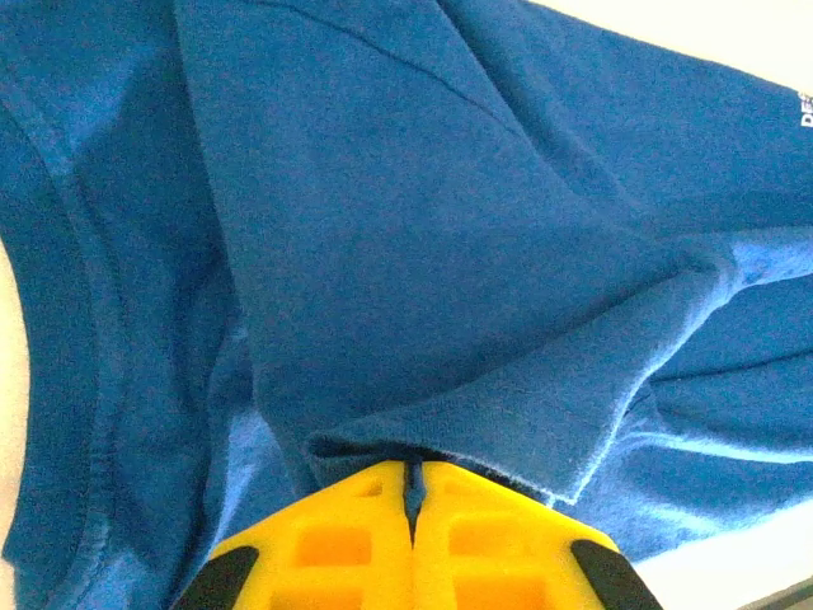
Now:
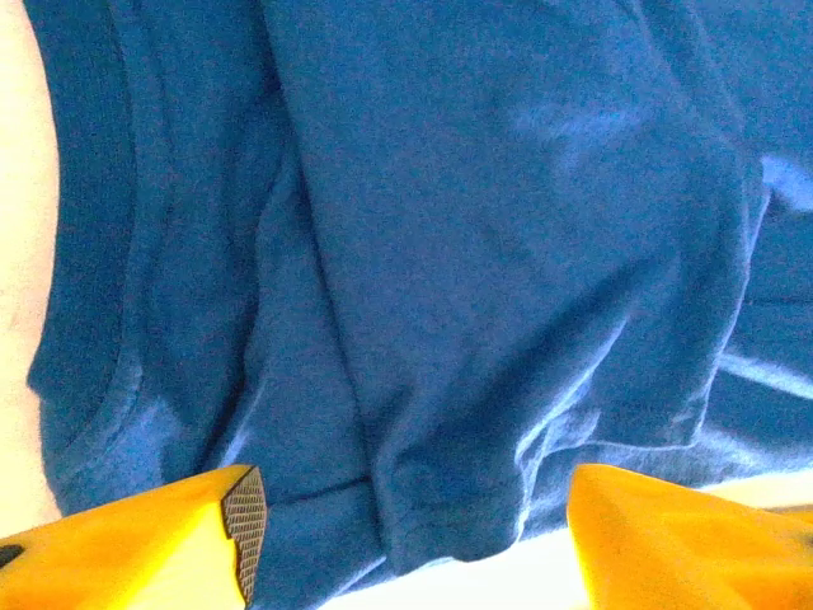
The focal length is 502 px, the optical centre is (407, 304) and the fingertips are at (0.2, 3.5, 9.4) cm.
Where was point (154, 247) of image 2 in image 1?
[116, 413]
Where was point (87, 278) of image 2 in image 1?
[55, 454]
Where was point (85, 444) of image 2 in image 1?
[57, 604]
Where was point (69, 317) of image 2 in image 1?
[39, 492]
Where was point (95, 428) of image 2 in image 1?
[66, 589]
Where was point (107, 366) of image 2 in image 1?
[75, 530]
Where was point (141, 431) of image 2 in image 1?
[109, 582]
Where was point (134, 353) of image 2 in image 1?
[100, 512]
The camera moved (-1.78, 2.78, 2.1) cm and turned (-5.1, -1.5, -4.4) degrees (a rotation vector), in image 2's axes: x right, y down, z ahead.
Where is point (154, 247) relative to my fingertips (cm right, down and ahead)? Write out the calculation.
Same point in image 1: (116, 413)
Lens distortion: small
Corrected for the turn = (116, 413) rotated by (5.1, 1.5, 4.4) degrees = (131, 344)
Shift in y = 344 − 247 = 97 px
Pixels from centre = 344 − 304 = 40 px
Depth = (focal length × move down − pixels from centre × move ahead) ÷ shift = (502 × 2.78 − 40 × 2.1) ÷ 97 = (1395.56 − 84) ÷ 97 = 1311.56 ÷ 97 = 13.5 cm
Right of the camera = (x − centre x) × depth ÷ focal length = (154 − 407) × 13.5 ÷ 502 = -6.8 cm
Down from the camera = (y − centre y) × depth ÷ focal length = (247 − 304) × 13.5 ÷ 502 = -1.5 cm
Offset = (right, down, depth) − fingertips = (-6.8, -1.5, 13.5) − (0.2, 3.5, 9.4) = (-7.0, -5.0, 4.1) cm
Would closing now pinch that exact spot? no
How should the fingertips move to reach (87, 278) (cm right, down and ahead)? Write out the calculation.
Same point in image 1: (55, 454)
Lens distortion: small
Corrected for the turn = (55, 454) rotated by (5.1, 1.5, 4.4) degrees = (73, 379)
Shift in y = 379 − 278 = 101 px
Pixels from centre = 379 − 304 = 75 px
Depth = (focal length × move down − pixels from centre × move ahead) ÷ shift = (502 × 2.78 − 75 × 2.1) ÷ 101 = (1395.56 − 157.5) ÷ 101 = 1238.06 ÷ 101 = 12.3 cm
Right of the camera ≈ -8.0 cm
Down from the camera ≈ -0.6 cm
Offset = (right, down, depth) − fingertips = (-8.0, -0.6, 12.3) − (0.2, 3.5, 9.4) = (-8.2, -4.1, 2.9) cm
Would closing now pinch that exact spot? no
